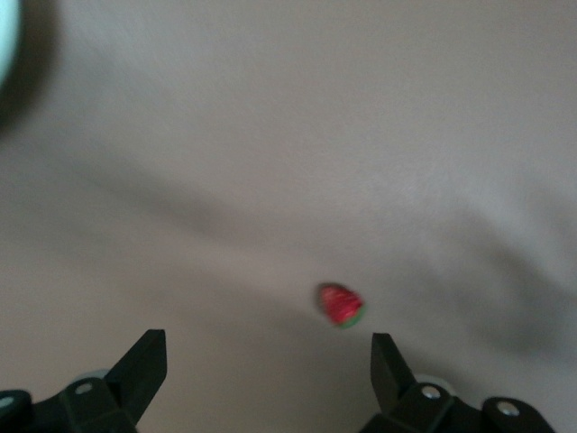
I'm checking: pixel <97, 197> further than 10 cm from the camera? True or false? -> true
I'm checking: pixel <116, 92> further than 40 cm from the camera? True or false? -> false
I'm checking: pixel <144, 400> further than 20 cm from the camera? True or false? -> false
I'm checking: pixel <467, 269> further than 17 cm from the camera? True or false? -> true
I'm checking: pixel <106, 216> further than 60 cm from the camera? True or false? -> false
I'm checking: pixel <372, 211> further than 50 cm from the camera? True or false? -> false
